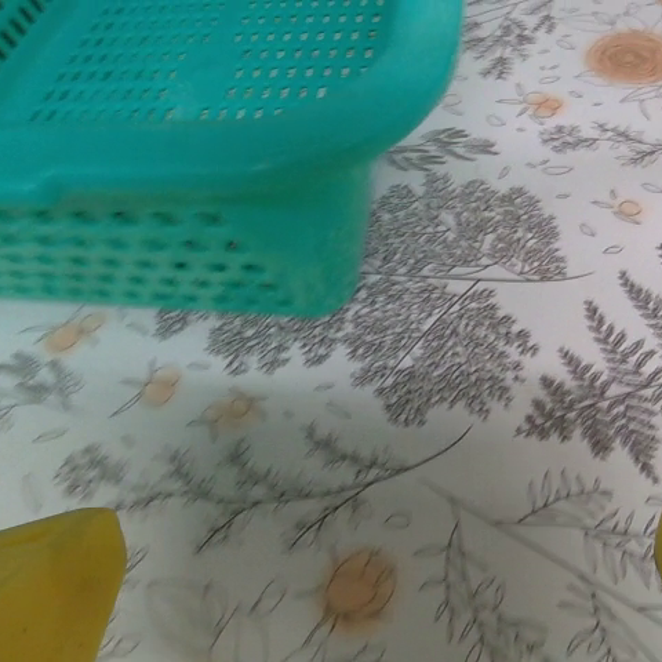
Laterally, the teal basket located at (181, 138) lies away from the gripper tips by 0.032 metres left.
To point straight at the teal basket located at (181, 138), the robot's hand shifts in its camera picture up.
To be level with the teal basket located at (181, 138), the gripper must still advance 0.017 metres.
